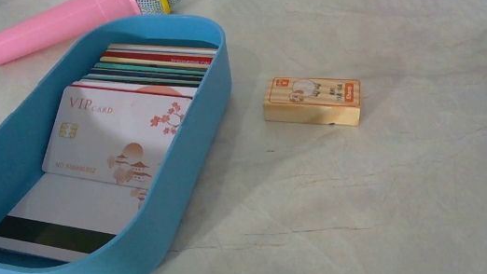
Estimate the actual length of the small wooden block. 60 mm
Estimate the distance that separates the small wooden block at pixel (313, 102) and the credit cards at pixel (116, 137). 121 mm
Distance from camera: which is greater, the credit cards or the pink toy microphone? the pink toy microphone
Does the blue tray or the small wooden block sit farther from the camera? the small wooden block
